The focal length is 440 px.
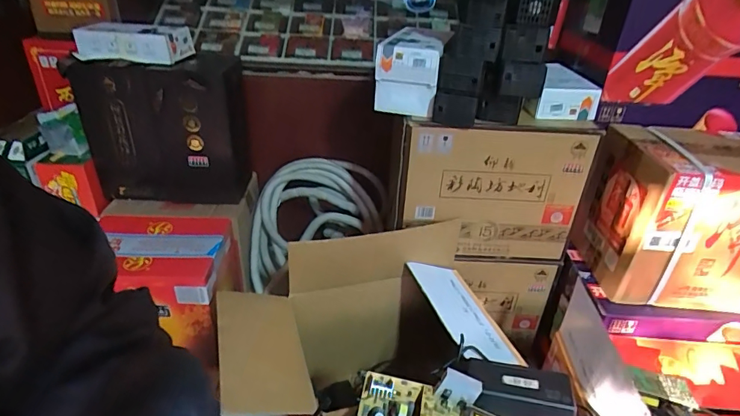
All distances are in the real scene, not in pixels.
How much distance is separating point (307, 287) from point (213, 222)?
360mm

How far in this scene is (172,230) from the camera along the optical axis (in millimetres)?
1063

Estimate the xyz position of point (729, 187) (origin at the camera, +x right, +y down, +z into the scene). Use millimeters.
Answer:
(585, -34, 723)

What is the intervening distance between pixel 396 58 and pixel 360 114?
43.4 cm

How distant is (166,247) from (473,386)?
2.400 ft

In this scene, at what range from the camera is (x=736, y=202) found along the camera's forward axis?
28.98 inches

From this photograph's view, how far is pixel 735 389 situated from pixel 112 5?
1.543 metres

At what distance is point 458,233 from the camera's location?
38.06 inches

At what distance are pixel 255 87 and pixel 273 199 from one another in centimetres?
30.8

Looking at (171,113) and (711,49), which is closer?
(711,49)

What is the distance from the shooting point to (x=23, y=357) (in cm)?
22.3

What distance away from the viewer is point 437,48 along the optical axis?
0.802 meters

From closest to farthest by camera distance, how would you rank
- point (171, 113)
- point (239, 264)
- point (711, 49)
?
point (711, 49) < point (171, 113) < point (239, 264)

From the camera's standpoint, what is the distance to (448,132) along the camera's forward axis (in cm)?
84.4

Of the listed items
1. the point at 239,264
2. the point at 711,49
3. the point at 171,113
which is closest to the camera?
the point at 711,49

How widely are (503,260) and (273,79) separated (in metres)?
0.742

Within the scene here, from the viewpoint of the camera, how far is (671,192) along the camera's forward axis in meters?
0.739

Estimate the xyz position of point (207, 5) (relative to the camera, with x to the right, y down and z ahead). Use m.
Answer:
(-0.447, -0.560, 1.226)

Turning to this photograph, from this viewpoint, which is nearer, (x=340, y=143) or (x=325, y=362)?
(x=325, y=362)

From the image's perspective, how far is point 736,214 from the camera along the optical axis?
2.457 feet

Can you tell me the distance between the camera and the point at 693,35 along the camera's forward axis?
2.689ft

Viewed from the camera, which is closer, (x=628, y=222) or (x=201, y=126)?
(x=628, y=222)

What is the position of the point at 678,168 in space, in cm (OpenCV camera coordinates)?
(51.4, -6.6, 74.0)
